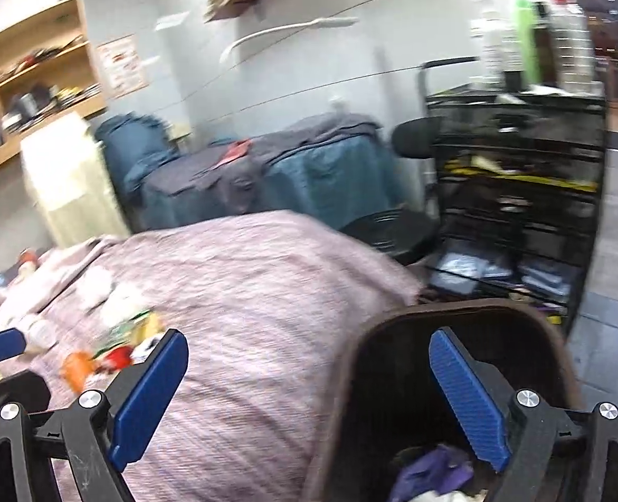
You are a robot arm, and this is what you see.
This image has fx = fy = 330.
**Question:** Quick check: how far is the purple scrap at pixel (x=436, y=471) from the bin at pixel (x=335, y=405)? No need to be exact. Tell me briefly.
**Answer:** Around 9 in.

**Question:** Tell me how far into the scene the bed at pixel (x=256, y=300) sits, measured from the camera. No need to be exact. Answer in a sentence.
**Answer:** It's roughly 12 in from the lens.

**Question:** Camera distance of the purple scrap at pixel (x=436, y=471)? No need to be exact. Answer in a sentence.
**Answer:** The camera is 13 in from the purple scrap at pixel (x=436, y=471).

